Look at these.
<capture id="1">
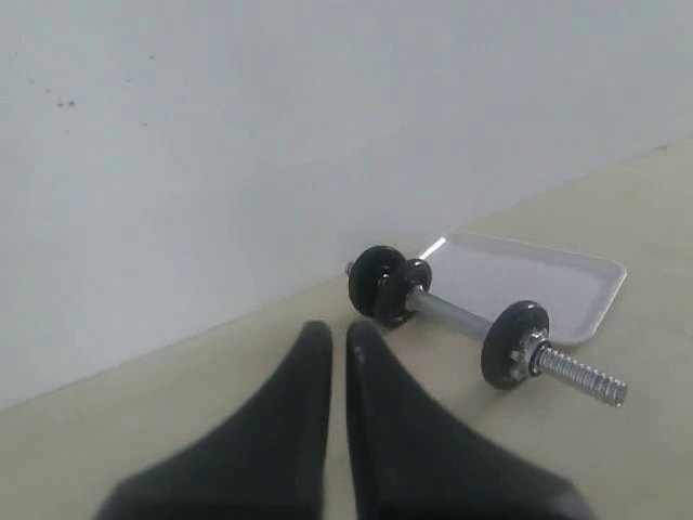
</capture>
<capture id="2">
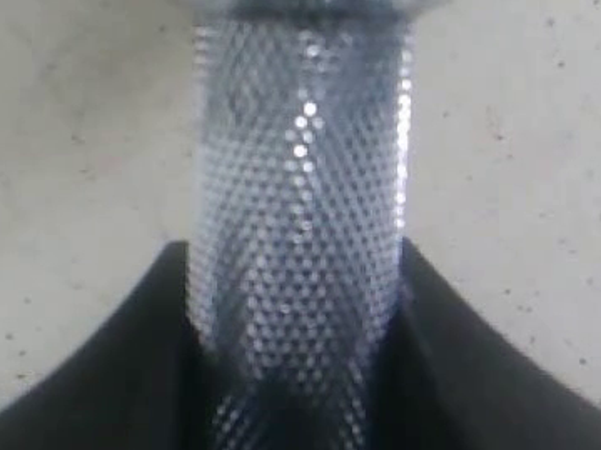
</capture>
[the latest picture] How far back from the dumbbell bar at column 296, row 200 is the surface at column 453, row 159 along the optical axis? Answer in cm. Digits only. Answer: 6.1
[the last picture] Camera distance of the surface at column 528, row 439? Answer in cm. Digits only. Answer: 7.4
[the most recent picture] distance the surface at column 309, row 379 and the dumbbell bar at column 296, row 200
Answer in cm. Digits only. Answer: 2.0
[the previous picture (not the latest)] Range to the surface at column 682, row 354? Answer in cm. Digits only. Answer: 51.4
